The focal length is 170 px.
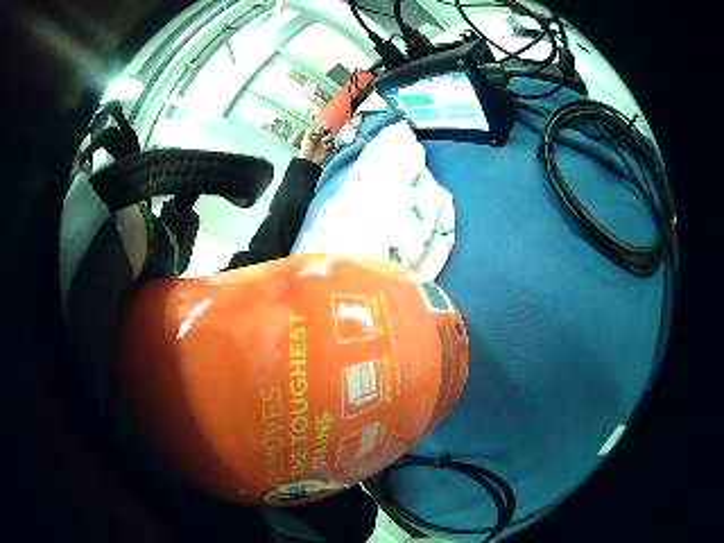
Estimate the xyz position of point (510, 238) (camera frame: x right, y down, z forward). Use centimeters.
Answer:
(10.0, -1.6, 9.7)

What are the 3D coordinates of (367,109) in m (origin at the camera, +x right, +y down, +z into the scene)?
(0.000, -0.375, 0.330)

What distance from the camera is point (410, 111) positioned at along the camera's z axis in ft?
0.51

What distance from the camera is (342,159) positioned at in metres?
0.34

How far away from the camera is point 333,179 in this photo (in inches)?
13.49

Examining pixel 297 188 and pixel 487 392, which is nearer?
pixel 487 392

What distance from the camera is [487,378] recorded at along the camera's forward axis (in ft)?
0.26

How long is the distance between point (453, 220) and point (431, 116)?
128 millimetres

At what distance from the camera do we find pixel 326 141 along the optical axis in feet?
1.41

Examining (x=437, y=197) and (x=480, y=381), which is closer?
(x=480, y=381)

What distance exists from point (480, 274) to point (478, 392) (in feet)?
0.26

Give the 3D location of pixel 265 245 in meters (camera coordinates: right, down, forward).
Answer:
(-0.258, -0.041, 0.394)

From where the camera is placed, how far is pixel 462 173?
13.6cm

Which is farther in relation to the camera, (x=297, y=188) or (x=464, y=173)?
(x=297, y=188)

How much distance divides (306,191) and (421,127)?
33.2 cm

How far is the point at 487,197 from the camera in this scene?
0.12 m

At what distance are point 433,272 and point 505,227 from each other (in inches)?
2.56

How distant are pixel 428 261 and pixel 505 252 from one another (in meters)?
0.06

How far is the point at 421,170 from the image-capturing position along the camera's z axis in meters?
0.15

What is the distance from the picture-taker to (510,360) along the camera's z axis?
7.4 centimetres

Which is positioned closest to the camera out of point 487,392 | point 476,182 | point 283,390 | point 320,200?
point 283,390

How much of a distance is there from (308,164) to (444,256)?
0.45 m

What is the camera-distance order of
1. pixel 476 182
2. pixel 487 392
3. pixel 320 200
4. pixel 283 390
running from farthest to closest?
pixel 320 200 > pixel 476 182 > pixel 487 392 > pixel 283 390
